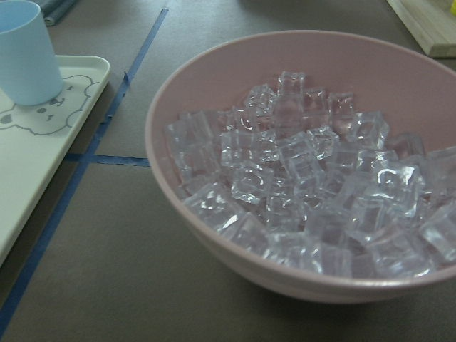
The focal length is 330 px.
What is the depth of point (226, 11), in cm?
50.3
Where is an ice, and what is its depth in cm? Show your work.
Location: (369, 130)
Edge pixels: (362, 147), (375, 112)
Apparent size = sqrt((375 - 362)^2 + (147 - 112)^2) = 37 px
Physical size: about 2.8 cm
Distance = focal length * physical size / apparent size = 330 * 2.8 / 37 = 25.0 cm
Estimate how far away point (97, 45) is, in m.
0.44
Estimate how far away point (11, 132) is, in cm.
32.4
